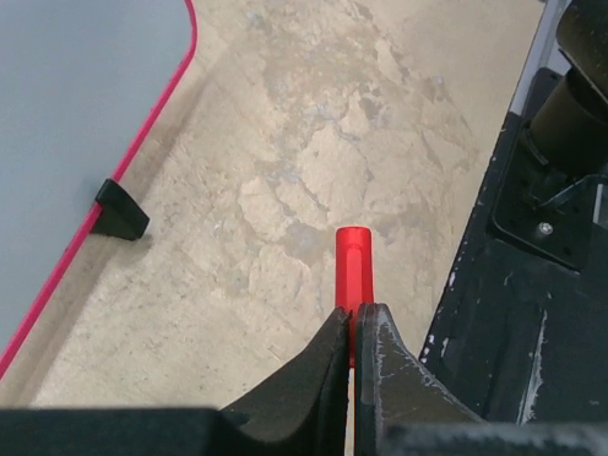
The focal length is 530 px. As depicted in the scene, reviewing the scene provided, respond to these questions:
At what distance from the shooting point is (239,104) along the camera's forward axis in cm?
35.2

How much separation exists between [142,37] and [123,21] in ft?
0.05

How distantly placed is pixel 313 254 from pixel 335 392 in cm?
20.9

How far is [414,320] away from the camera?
28.8cm

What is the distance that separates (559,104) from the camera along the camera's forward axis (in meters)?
0.33

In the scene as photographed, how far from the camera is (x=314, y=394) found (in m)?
0.09

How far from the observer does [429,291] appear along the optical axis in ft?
0.98

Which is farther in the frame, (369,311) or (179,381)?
(179,381)

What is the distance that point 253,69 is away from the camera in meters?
0.37

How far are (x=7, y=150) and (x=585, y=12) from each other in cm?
29.0

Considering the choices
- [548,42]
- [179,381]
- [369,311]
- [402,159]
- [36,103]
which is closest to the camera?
[369,311]

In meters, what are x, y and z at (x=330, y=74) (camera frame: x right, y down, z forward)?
(0.021, -0.112, 0.386)

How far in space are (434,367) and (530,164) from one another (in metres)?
0.17

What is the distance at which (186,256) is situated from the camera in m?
0.29

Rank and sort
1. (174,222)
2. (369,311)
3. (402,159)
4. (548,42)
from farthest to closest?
(548,42) → (402,159) → (174,222) → (369,311)

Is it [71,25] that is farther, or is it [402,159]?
[402,159]

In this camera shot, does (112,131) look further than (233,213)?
No

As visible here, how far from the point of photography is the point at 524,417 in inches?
10.24

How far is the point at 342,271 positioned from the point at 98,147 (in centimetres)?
16.2

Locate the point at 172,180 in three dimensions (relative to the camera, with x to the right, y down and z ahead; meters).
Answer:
(-0.072, -0.026, 0.310)

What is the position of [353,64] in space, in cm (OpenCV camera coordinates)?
(3.9, -12.4, 39.8)

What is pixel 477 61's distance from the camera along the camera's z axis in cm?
43.5

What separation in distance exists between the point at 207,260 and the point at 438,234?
0.457ft
